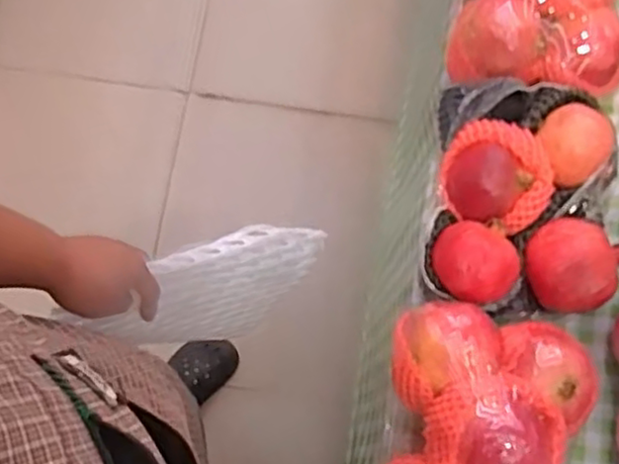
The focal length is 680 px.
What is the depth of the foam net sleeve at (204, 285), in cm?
73.6
